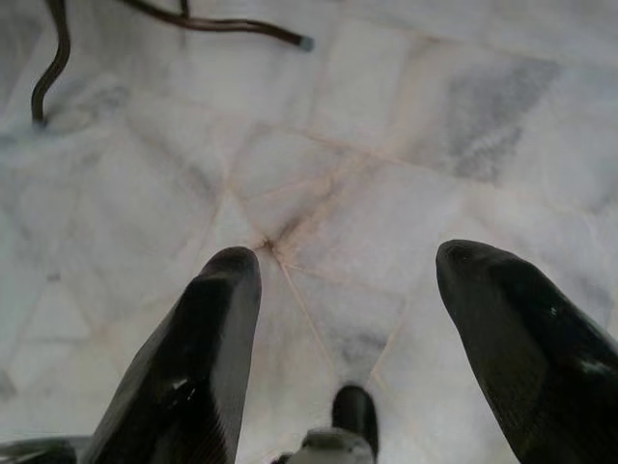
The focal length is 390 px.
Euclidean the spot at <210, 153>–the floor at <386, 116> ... 14 inches.
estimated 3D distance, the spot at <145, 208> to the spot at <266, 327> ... 14 inches.
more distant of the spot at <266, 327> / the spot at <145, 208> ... The spot at <145, 208>.
